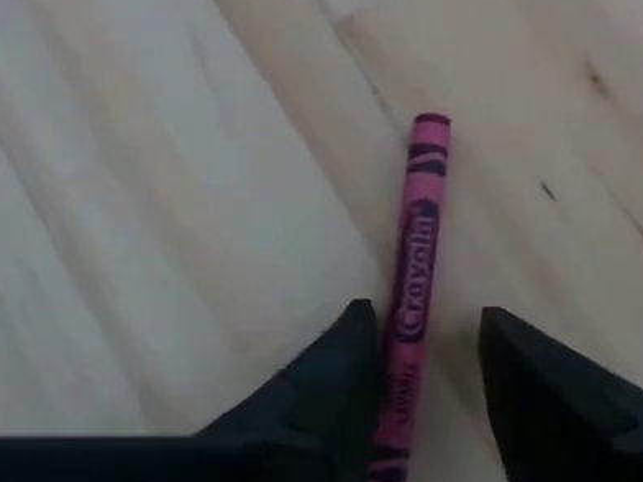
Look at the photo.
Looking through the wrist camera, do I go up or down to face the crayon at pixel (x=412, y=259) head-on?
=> up
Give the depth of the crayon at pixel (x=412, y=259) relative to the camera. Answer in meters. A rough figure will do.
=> 0.11
